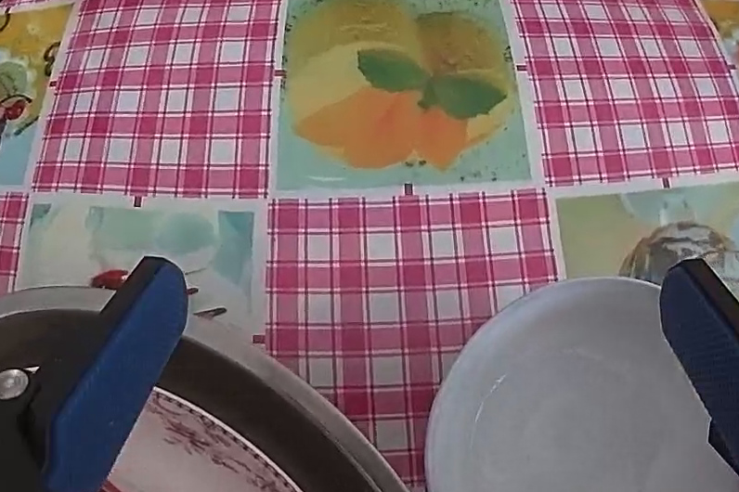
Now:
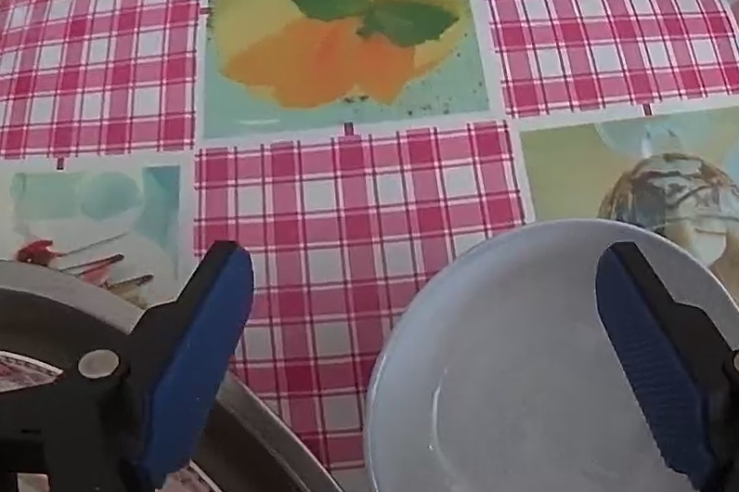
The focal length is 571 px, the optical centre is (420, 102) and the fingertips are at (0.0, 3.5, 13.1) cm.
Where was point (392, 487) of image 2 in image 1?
out of view
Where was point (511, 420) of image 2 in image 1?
[543, 444]
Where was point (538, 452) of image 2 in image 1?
[565, 473]
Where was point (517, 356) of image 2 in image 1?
[551, 390]
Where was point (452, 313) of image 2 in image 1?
[502, 351]
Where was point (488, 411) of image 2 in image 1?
[530, 436]
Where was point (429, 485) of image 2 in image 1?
out of view
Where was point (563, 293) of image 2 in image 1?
[598, 337]
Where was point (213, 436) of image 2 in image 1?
[295, 447]
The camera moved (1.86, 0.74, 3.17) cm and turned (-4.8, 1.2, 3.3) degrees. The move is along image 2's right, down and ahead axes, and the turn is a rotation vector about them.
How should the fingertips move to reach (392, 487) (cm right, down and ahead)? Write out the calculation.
Same point in image 1: out of view, so can't triangulate
Depth by eye ≈ 11.9 cm
Right of the camera ≈ -0.7 cm
Down from the camera ≈ 9.6 cm
From the fingertips = (right, down, depth) - fingertips = (-0.7, 9.6, 11.9) - (0.0, 3.5, 13.1) = (-0.7, 6.1, -1.2) cm
If I closed now, would that point be between the fingertips? no
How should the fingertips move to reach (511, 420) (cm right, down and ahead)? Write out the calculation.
Same point in image 1: (543, 444)
Lens distortion: too large to triangulate
Depth by eye ≈ 15.2 cm
Right of the camera ≈ 2.7 cm
Down from the camera ≈ 9.6 cm
From the fingertips = (right, down, depth) - fingertips = (2.7, 9.6, 15.2) - (0.0, 3.5, 13.1) = (2.7, 6.1, 2.1) cm
If I closed now, would that point be between the fingertips? no
